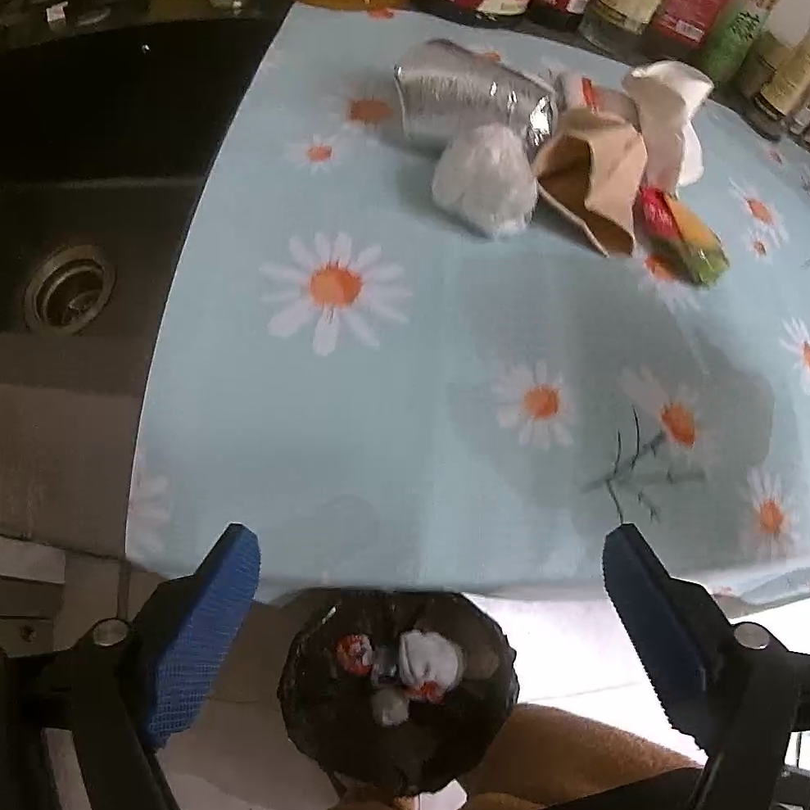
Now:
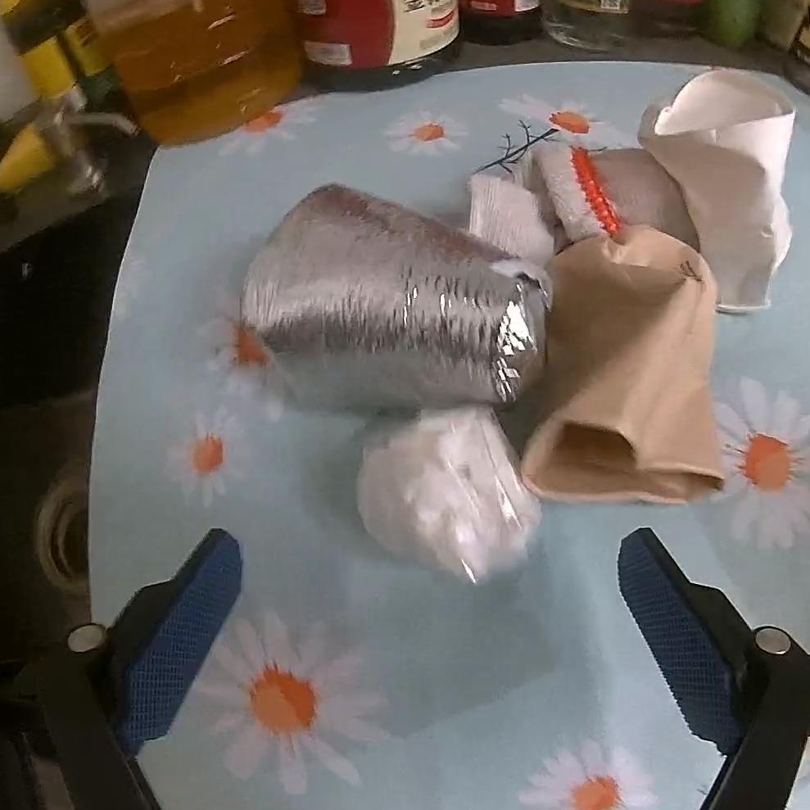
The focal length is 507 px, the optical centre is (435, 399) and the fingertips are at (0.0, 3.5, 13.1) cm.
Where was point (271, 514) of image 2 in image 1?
[360, 186]
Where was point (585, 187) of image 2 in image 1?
[585, 93]
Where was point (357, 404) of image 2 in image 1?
[436, 146]
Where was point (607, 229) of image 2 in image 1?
[593, 109]
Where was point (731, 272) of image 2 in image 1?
[656, 161]
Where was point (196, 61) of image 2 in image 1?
out of view
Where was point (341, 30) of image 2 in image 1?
out of view
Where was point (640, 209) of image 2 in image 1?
[613, 109]
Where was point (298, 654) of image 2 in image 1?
[356, 259]
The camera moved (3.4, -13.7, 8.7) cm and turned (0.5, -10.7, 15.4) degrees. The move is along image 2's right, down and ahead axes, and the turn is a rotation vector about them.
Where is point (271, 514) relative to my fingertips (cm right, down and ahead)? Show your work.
Same point in image 1: (360, 186)
Lens distortion: too large to triangulate
Depth by eye ≈ 16.1 cm
Right of the camera ≈ -5.5 cm
Down from the camera ≈ 3.9 cm
From the fingertips = (right, down, depth) − fingertips = (-5.5, 3.9, 16.1) − (0.0, 3.5, 13.1) = (-5.5, 0.4, 3.0) cm
Between the fingers? no
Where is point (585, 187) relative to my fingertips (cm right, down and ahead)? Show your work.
Same point in image 1: (585, 93)
Lens distortion: too large to triangulate
Depth by eye ≈ 15.9 cm
Right of the camera ≈ 5.2 cm
Down from the camera ≈ -7.3 cm
From the fingertips = (right, down, depth) − fingertips = (5.2, -7.3, 15.9) − (0.0, 3.5, 13.1) = (5.2, -10.8, 2.8) cm
Between the fingers? no
